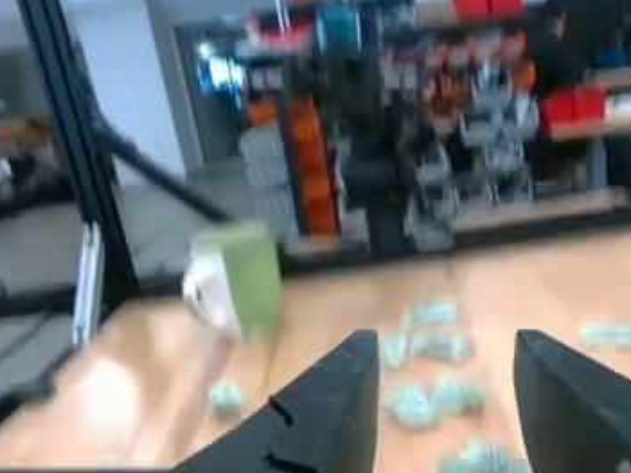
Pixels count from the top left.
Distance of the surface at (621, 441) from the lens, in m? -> It's 0.062 m away.
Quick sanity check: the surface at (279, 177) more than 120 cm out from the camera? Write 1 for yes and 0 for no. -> 1
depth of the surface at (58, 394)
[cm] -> Close to 56.8 cm.
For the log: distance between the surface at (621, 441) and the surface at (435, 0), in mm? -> Roughly 2433 mm.
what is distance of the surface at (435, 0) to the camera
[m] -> That's 2.261 m.
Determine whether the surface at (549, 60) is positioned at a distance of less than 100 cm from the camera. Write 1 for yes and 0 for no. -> 0
